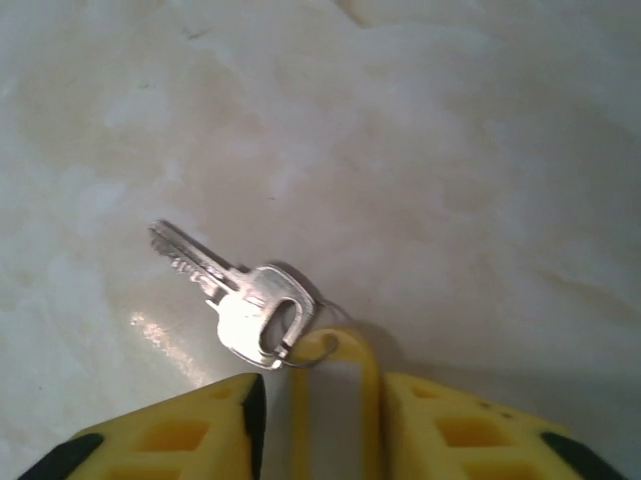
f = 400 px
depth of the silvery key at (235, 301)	103 mm
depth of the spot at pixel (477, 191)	97 mm
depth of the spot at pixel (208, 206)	109 mm
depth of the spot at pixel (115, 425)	68 mm
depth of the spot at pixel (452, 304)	94 mm
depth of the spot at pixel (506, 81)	99 mm
